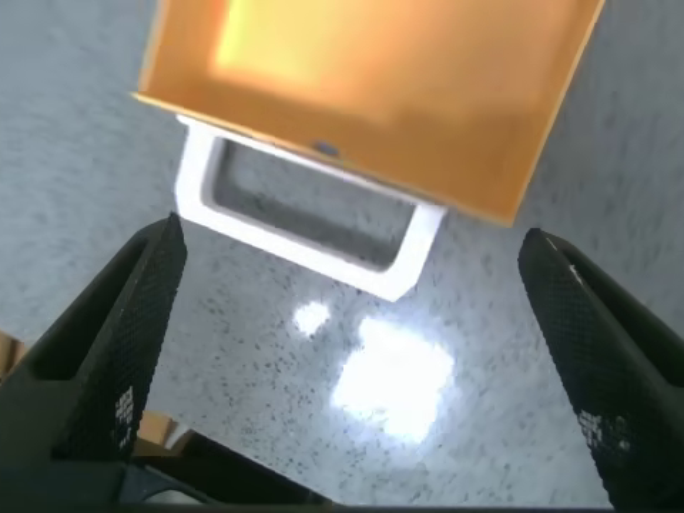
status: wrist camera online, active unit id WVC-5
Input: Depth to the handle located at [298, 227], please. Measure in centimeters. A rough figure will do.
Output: 29 cm
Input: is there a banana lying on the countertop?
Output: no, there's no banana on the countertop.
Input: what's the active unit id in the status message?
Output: the active unit id is WVC-5.
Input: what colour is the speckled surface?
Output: grey with darker specks
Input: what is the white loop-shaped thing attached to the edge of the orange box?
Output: it's a handle.
